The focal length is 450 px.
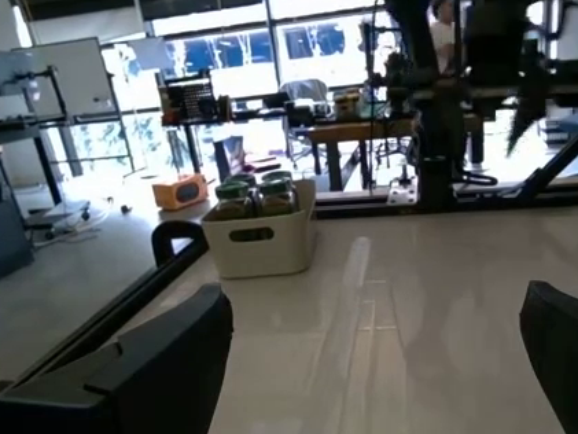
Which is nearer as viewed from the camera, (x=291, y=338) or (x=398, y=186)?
(x=291, y=338)

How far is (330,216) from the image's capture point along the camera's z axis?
0.818 m

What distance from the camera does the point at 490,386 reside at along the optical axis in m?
0.353

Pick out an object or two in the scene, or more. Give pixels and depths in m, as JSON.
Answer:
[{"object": "bin", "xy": [257, 239], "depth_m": 0.614}]

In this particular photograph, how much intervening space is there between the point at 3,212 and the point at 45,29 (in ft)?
6.530

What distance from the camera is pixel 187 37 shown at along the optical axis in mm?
4039

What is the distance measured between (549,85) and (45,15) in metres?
4.826

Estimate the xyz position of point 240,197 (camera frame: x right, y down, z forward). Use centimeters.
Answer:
(-6.9, -2.9, 67.4)

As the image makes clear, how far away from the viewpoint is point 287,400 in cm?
38.6

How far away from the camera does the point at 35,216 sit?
3912mm

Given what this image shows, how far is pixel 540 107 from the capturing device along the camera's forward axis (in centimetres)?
43.0

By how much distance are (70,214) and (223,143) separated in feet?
4.969

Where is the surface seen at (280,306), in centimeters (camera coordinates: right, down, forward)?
(-0.9, 10.8, 53.7)

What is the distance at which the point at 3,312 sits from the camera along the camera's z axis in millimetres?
2468

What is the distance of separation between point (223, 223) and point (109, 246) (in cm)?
281.5

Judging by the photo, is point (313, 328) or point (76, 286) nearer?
point (313, 328)

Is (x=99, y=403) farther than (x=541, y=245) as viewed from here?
No

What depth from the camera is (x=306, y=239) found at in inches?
24.49
